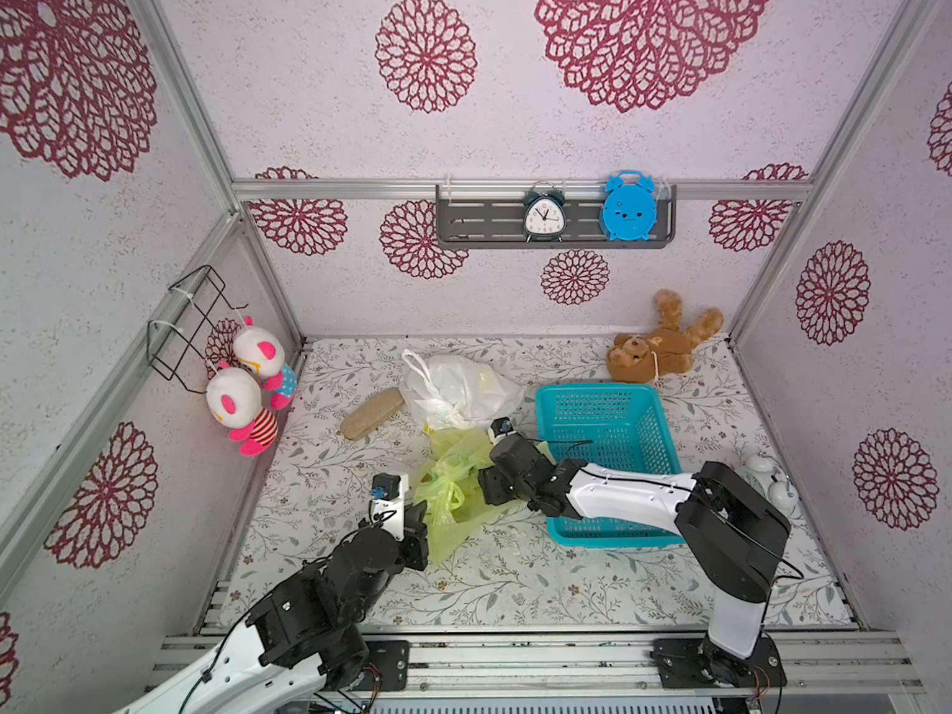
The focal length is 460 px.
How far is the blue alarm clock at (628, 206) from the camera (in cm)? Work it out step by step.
Opposite edges: (600, 206), (657, 206)
Actual span ≈ 11.2 cm
Span in the image = 657 − 600 = 57 px
Distance = focal length × actual span / span in the image = 460 × 11.2 / 57 = 90.4 cm
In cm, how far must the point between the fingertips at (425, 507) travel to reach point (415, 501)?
3.0
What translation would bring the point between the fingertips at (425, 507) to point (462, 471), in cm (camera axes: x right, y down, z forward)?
5.7, -5.5, 2.4
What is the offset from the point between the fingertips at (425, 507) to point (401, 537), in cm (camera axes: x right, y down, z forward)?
-1.7, 1.4, -10.2
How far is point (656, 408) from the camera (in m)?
0.971
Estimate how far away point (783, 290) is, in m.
1.091
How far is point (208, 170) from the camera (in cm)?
89.2
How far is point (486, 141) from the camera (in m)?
0.890
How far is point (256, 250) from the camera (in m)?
1.038
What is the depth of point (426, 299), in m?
1.190
